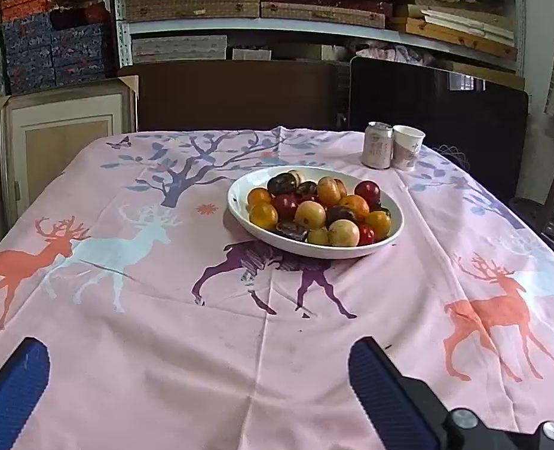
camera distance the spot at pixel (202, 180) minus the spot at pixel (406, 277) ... 20.1cm
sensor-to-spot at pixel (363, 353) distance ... 10.9cm
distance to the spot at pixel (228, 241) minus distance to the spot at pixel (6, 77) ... -81.1cm
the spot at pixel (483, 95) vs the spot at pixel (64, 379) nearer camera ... The spot at pixel (64, 379)
